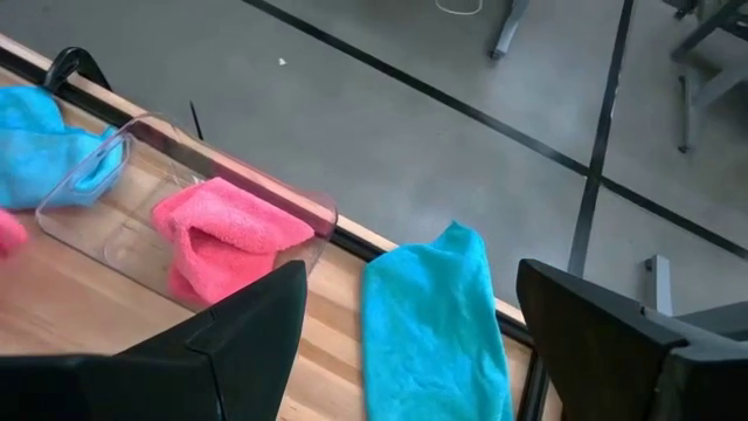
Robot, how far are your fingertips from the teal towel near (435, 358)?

0.394 m

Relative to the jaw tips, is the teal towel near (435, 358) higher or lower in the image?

lower

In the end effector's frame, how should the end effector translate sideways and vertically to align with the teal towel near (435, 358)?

0.056 m to the right / 0.276 m down

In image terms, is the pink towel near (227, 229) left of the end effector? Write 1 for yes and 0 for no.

1

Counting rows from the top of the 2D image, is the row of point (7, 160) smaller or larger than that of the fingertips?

smaller

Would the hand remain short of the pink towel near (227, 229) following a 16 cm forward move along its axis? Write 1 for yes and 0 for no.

1

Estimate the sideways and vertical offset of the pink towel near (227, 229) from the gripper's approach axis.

0.190 m to the left / 0.120 m down

